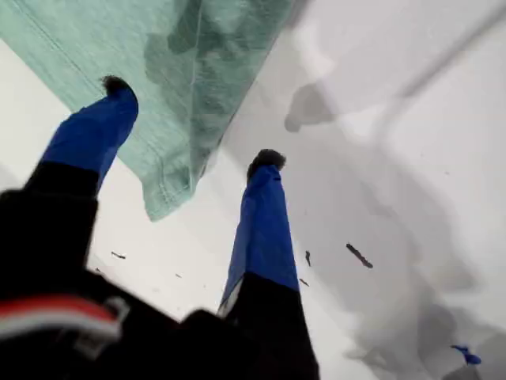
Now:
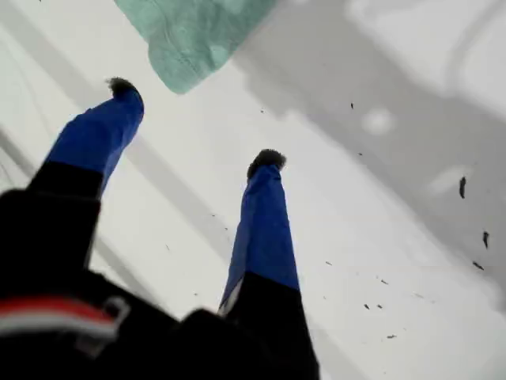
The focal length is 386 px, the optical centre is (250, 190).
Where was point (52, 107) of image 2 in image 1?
out of view
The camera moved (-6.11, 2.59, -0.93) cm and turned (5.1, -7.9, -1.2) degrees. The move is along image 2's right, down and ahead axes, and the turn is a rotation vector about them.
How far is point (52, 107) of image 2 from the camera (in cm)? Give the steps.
Match in image 1: out of view, so can't triangulate
Depth ≈ 30.5 cm
